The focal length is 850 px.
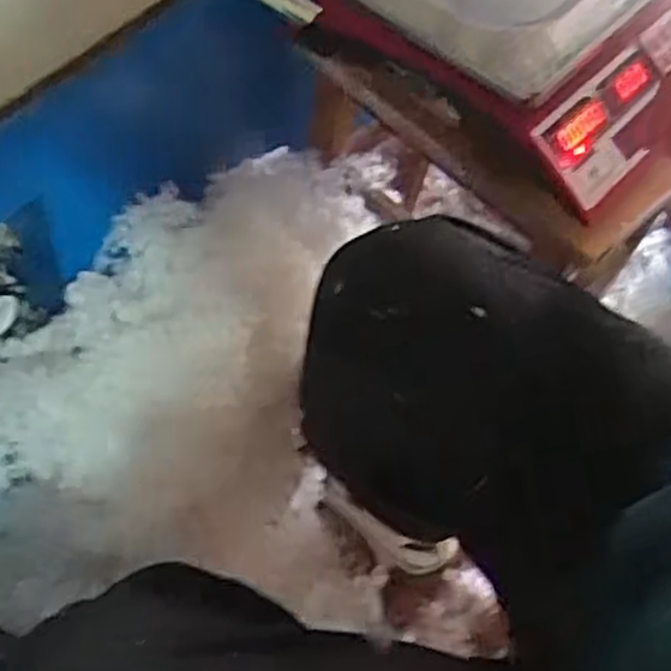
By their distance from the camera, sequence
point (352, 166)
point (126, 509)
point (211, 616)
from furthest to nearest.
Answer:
1. point (352, 166)
2. point (126, 509)
3. point (211, 616)

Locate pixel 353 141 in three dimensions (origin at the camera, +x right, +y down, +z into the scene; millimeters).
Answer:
(20, -238, 1033)

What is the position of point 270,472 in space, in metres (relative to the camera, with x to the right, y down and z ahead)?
(-0.062, 0.124, 0.786)

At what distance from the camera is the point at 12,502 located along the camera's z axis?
738mm

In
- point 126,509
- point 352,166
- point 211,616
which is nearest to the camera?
point 211,616

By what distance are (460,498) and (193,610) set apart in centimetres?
21.8

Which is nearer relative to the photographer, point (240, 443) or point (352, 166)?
point (240, 443)

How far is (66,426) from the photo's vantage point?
0.67 meters

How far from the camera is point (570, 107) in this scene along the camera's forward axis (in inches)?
27.89

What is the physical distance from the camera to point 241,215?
0.81 metres

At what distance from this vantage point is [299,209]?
86.7cm

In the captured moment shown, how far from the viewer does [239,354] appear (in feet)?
2.34

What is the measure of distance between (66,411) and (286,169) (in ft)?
1.19

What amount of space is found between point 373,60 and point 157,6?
20.0 centimetres

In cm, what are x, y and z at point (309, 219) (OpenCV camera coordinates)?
(-2.9, -12.0, 86.7)

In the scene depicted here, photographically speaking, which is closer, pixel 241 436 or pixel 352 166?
pixel 241 436

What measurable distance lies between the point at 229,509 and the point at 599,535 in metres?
0.31

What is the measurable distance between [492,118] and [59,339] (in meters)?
0.41

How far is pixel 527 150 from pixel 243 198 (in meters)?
0.28

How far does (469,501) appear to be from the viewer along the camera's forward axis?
0.62m

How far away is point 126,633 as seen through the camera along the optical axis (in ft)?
1.47

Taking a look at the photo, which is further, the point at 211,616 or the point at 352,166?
the point at 352,166

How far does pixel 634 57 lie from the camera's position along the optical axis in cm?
75.4
